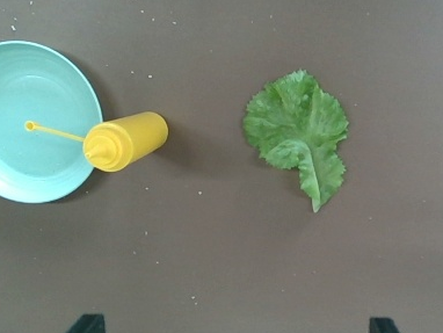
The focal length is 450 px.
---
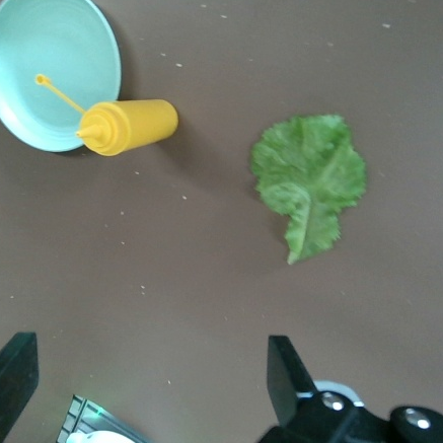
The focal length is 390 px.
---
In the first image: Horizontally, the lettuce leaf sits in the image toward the right.
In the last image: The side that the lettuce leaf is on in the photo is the right.
